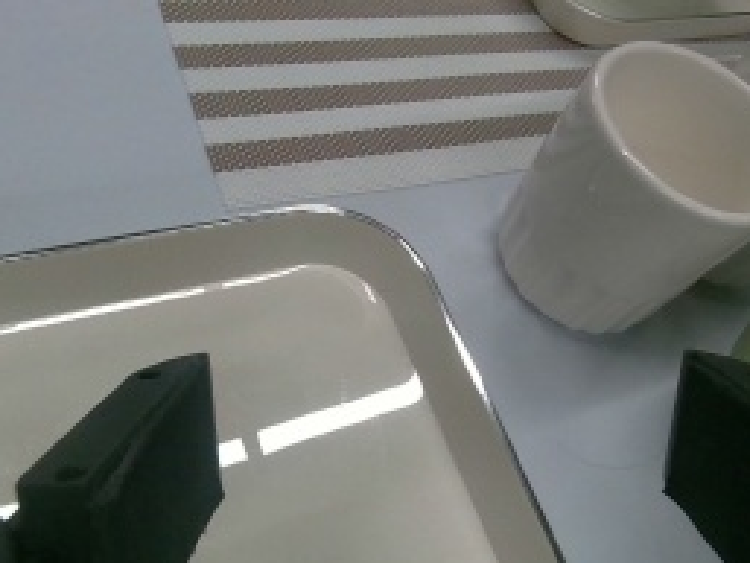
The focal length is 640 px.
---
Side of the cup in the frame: right.
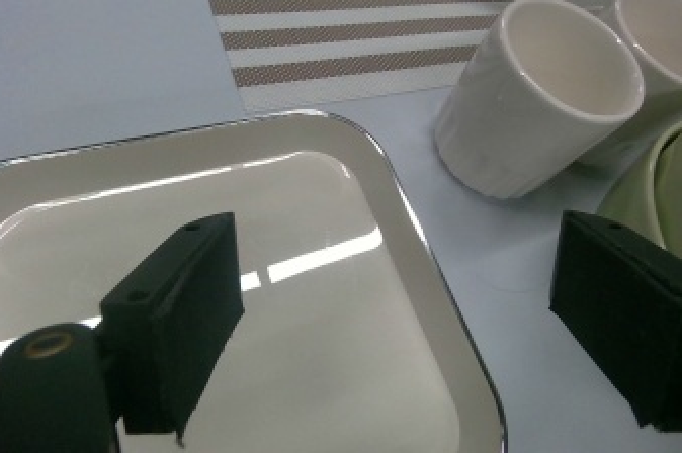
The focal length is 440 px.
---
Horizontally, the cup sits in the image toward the right.
